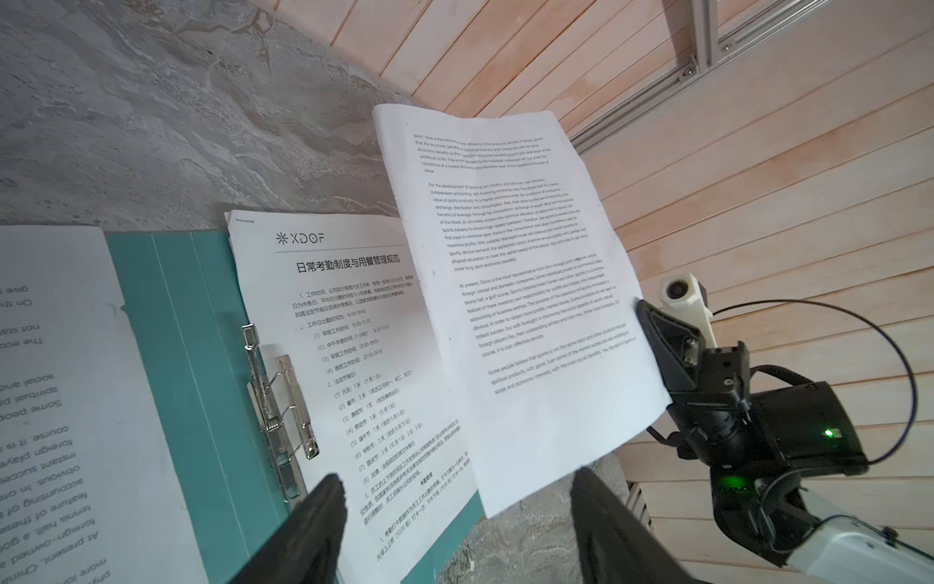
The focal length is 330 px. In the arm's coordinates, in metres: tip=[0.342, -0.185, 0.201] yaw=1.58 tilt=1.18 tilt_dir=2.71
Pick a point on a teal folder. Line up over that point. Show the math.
Teal folder: pixel (186, 354)
Where the gripper would land: (240, 501)
Gap right in the picture: about -0.053 m
Gap up in the picture: about 0.075 m
Picture right, in the arm's axes = (cos(yaw), sin(yaw)) = (cos(1.58), sin(1.58)) = (-0.009, 1.000)
Picture up, in the arm's axes = (-sin(yaw), cos(yaw)) = (-1.000, -0.009)
Move = gap right * picture right + gap up * picture up = -0.053 * (-0.009, 1.000) + 0.075 * (-1.000, -0.009) = (-0.075, -0.054) m
New position = tip + move = (0.342, -0.185) + (-0.075, -0.054) = (0.267, -0.239) m
Length of the move = sqrt((-0.075)^2 + (-0.054)^2) = 0.092 m
Lined up to begin with (within 0.02 m)? 0.092 >= 0.02, so no
